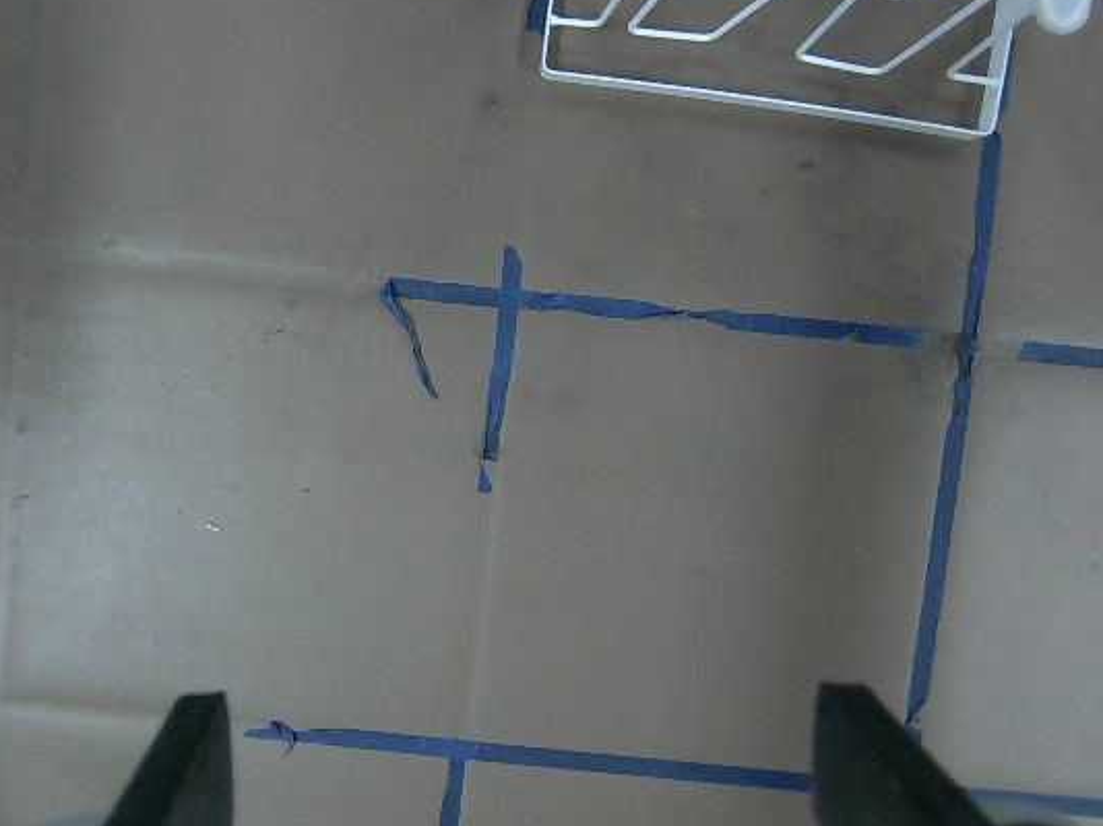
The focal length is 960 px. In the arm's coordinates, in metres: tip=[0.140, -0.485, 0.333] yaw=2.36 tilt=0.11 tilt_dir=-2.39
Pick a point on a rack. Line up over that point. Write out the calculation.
Rack: at (757, 100)
Going straight down, the gripper lands at: (470, 478)
Gap right in the image ≈ 0.149 m
Gap up in the image ≈ 0.189 m
Image right, in the arm's axes = (cos(yaw), sin(yaw)) = (cos(2.36), sin(2.36)) = (-0.710, 0.704)
Image up, in the arm's axes = (-sin(yaw), cos(yaw)) = (-0.704, -0.710)
Move = gap right × image right + gap up × image up = 0.149 × (-0.710, 0.704) + 0.189 × (-0.704, -0.710) = (-0.239, -0.029) m
Target = tip + move = (0.140, -0.485) + (-0.239, -0.029) = (-0.099, -0.514) m
Length of the move = √((-0.239)² + (-0.029)²) = 0.241 m
Lined up before the move (within 0.02 m)? 0.241 ≥ 0.02, so no
